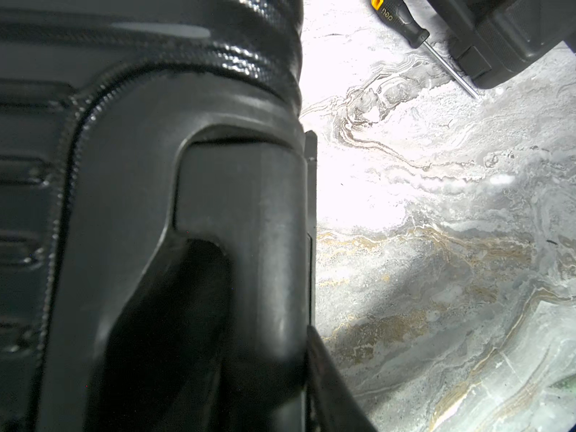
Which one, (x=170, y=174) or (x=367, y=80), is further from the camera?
(x=367, y=80)

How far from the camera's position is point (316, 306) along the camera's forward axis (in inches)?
10.85

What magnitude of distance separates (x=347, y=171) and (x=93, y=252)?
0.271 meters

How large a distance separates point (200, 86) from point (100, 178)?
0.110 ft

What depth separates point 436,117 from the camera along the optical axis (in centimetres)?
31.6

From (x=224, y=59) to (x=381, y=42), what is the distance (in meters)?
0.338

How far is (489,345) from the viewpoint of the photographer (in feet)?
0.976

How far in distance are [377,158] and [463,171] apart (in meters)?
0.108

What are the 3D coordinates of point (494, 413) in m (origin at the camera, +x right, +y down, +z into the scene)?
(0.224, 0.202, 0.290)

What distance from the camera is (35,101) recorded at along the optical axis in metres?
0.054

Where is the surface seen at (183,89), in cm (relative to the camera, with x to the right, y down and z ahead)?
(-2.7, -3.0, 5.9)

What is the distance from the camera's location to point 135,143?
0.058 m

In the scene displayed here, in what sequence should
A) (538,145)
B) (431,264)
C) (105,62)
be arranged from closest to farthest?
(105,62)
(431,264)
(538,145)

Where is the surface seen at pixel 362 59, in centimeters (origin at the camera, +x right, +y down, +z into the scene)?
(9.3, -18.7, 31.1)

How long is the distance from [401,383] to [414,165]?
23.3 cm

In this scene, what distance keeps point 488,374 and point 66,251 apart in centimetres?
39.7

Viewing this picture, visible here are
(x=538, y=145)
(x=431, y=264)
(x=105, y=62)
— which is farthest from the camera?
(x=538, y=145)

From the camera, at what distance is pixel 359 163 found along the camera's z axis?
11.70 inches

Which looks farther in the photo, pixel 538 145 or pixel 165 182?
pixel 538 145

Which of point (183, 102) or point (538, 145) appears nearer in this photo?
point (183, 102)

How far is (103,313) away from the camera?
5.9 cm

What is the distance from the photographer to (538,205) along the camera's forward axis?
322 millimetres

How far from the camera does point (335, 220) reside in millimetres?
287
